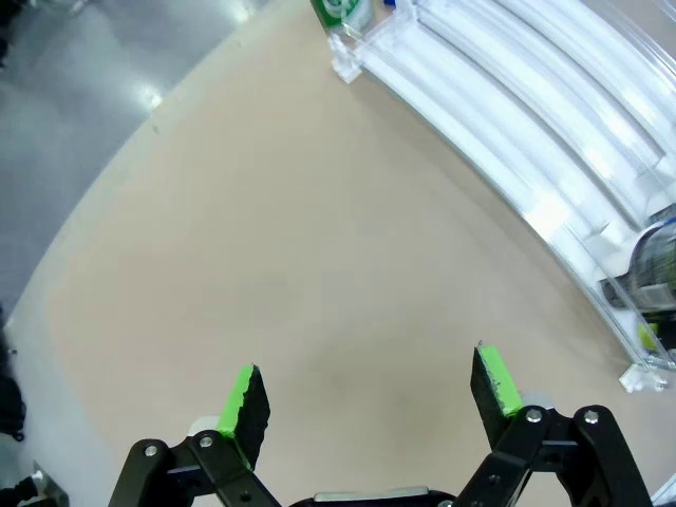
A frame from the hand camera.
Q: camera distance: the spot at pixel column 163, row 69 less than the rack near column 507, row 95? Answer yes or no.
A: No
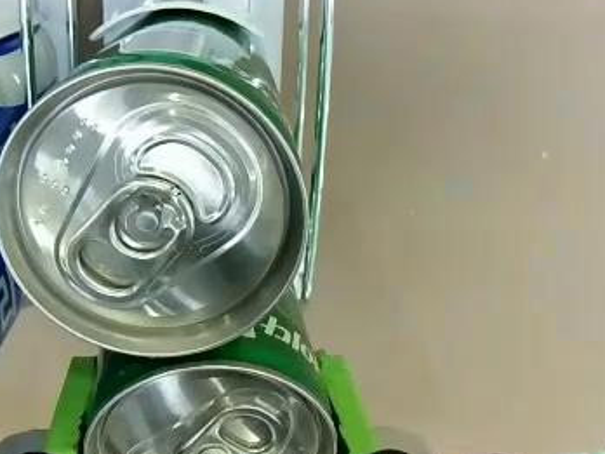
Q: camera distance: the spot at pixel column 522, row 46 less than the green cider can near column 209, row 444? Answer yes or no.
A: No
